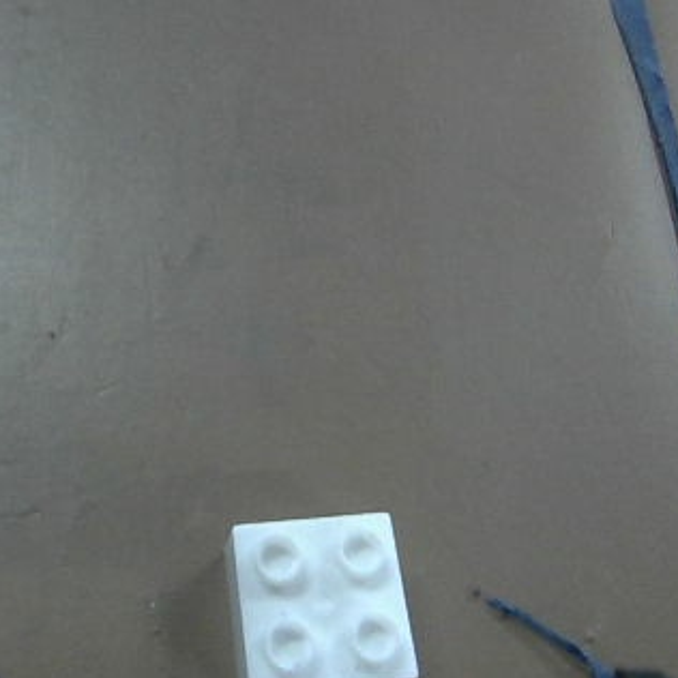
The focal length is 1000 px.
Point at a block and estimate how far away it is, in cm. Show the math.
Location: (320, 614)
Endpoints: (231, 617), (404, 599)
Size in pixels = √((404 - 231)² + (617 - 599)²) = 174 px
Actual size ≈ 3.3 cm
Distance = focal length · actual size / size in pixels = 1000 · 3.3 / 174 = 19.0 cm
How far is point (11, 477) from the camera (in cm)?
21.4
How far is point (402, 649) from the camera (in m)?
0.185
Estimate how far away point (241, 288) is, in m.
0.238
